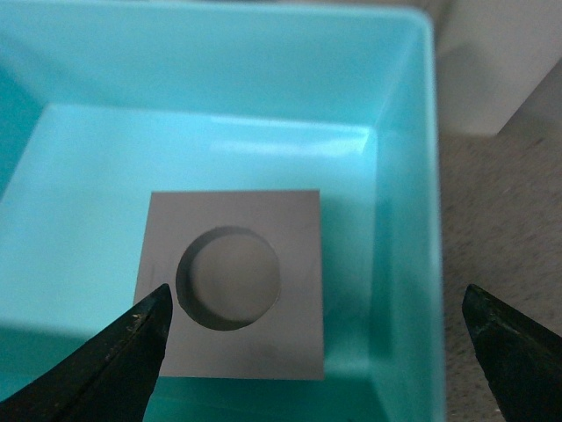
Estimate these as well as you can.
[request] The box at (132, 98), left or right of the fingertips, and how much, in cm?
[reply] 13.4 cm left, roughly.
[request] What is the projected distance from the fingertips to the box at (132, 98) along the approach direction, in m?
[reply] 0.224 m in the pointing direction.
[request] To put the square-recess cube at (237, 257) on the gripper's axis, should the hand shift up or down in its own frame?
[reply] Move the gripper down.
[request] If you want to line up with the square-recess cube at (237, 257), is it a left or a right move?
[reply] Going by the photo, left.
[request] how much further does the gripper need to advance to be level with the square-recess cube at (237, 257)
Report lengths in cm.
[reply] About 6.9 cm along the axis.
